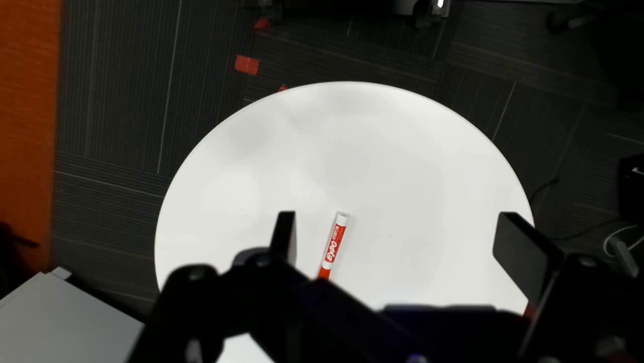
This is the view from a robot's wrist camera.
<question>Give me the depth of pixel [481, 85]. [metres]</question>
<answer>around 1.149 metres</answer>
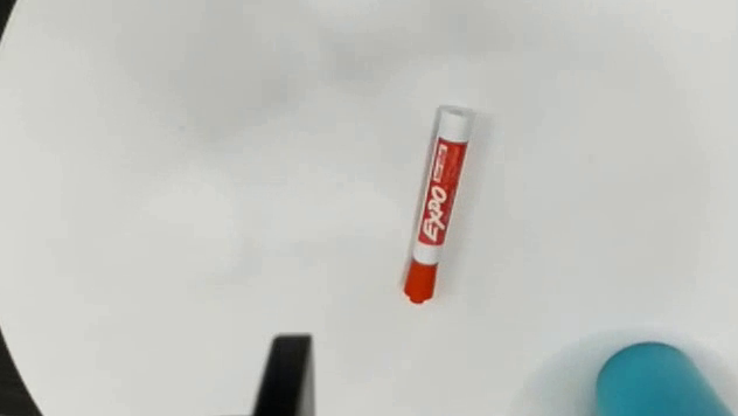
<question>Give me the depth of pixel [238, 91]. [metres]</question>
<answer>around 0.478 metres</answer>
